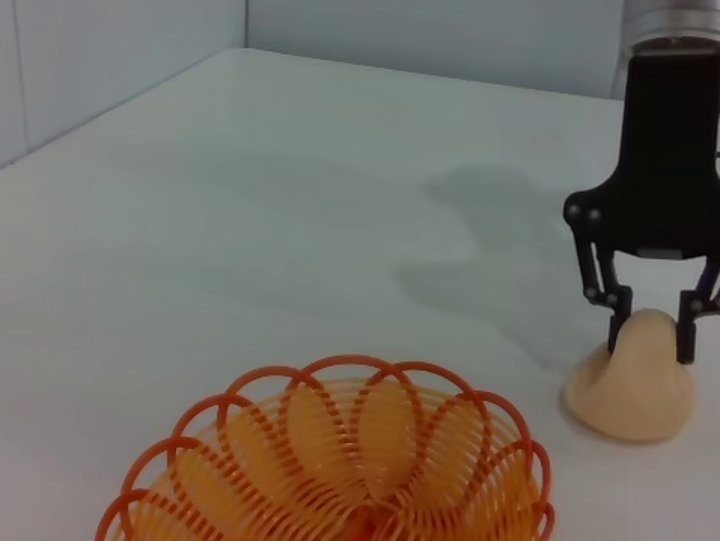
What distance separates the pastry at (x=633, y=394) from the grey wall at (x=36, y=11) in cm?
around 46.8 centimeters
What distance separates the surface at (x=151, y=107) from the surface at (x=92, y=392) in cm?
around 40.9 centimeters
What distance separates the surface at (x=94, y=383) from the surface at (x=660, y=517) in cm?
around 25.6 centimeters
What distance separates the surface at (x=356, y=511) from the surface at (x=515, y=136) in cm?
around 50.0 centimeters
